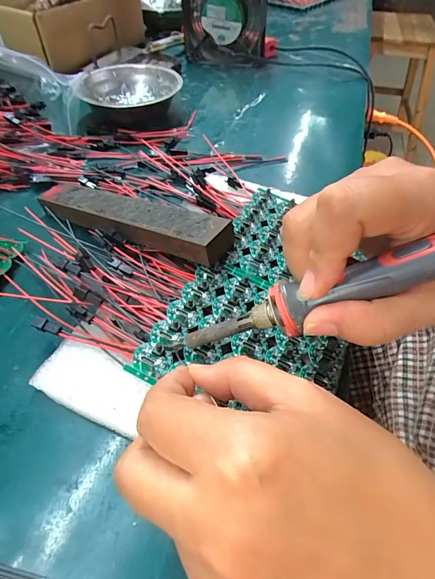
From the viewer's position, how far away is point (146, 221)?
10.55 inches

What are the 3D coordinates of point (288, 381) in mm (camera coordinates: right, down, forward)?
(30, 38, 154)

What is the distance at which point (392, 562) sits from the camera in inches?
4.45

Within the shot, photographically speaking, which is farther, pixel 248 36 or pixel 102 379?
pixel 248 36

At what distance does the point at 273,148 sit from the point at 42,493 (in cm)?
38.5

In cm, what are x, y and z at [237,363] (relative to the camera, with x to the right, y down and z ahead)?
(0.9, 3.3, 16.6)

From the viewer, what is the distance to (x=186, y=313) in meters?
0.228

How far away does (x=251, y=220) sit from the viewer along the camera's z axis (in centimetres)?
29.1

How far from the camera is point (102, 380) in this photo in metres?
0.224

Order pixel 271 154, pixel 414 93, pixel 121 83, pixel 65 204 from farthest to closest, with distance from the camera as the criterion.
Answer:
pixel 414 93
pixel 121 83
pixel 271 154
pixel 65 204

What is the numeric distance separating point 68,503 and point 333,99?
55.5cm

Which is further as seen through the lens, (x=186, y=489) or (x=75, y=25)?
(x=75, y=25)

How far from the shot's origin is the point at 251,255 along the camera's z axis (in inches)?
10.68

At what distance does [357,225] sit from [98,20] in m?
0.578

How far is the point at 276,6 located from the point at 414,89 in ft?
3.938

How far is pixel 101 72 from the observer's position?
0.471 metres

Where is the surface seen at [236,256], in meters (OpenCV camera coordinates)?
(0.014, -0.024, 0.267)

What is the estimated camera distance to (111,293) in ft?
0.787

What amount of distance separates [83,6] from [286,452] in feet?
1.997

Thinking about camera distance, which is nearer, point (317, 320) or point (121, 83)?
point (317, 320)

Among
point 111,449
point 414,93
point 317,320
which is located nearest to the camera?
point 317,320

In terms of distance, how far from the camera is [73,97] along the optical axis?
0.424 m

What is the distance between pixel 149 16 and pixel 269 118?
0.381m
